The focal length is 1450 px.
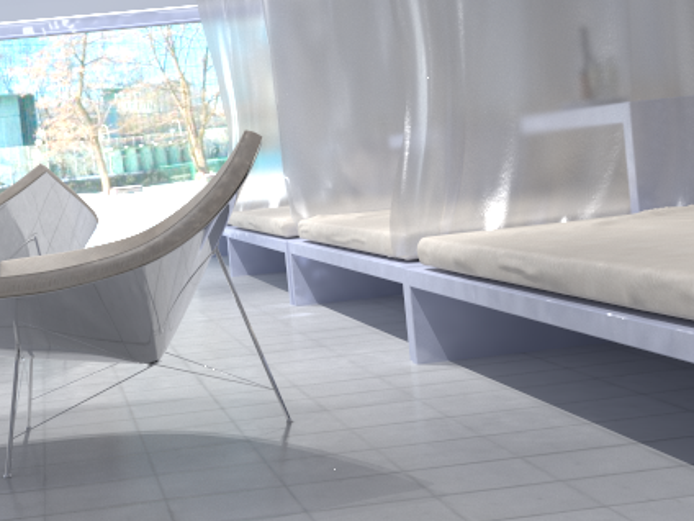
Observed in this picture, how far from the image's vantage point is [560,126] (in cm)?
472

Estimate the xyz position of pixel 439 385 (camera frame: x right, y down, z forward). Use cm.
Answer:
(26, 35, 414)

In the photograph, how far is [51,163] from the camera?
13.2 metres

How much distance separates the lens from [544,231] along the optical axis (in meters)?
4.04

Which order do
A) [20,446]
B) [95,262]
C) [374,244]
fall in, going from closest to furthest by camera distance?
[95,262]
[20,446]
[374,244]

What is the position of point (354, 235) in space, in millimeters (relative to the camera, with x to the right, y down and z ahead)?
(25, -95, 5433)

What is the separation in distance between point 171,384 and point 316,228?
1.68 metres

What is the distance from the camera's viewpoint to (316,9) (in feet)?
22.2

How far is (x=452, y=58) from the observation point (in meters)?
4.63

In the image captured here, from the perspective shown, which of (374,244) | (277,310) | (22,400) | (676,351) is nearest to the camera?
(676,351)

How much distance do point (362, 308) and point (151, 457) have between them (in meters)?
2.99

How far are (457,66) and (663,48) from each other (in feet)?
2.26

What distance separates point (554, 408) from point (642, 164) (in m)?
1.34

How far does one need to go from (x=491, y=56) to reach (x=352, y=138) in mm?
2187

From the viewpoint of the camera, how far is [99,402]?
4.36 meters

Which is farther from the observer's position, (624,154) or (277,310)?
(277,310)

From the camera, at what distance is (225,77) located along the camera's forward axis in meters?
8.92

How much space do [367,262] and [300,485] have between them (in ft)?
7.18

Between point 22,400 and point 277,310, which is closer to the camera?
point 22,400

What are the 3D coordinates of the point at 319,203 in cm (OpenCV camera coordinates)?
(-13, -26, 676)

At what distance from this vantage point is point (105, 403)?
170 inches

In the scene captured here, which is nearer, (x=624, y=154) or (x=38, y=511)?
(x=38, y=511)

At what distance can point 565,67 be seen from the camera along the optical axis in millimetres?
4715
